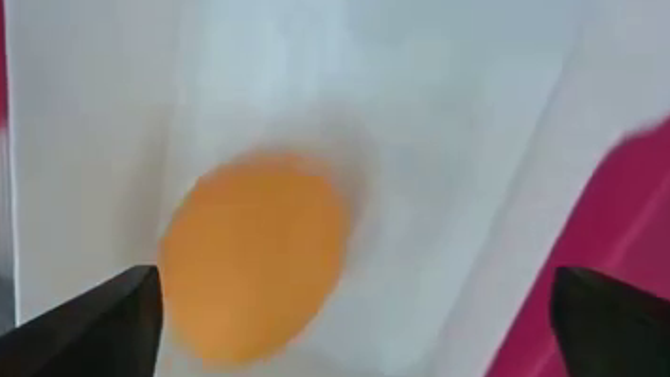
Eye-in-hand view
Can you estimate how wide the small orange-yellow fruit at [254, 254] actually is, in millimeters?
77mm.
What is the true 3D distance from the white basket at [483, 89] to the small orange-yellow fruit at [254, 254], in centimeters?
8.8cm.
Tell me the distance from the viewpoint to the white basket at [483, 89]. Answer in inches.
7.6in.
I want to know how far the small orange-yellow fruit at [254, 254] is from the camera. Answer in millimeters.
190mm.
